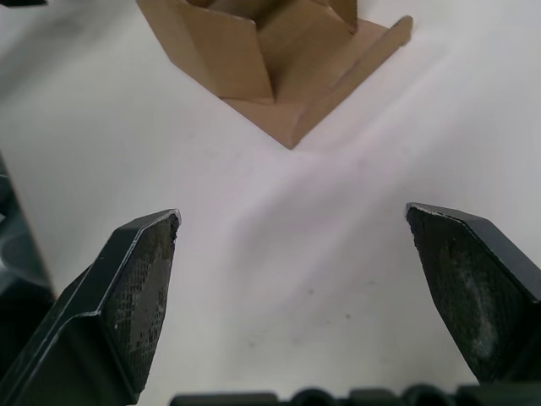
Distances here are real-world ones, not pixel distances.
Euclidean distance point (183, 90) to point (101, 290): 6.8 inches
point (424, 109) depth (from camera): 6.0 inches
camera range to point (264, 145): 6.7 inches
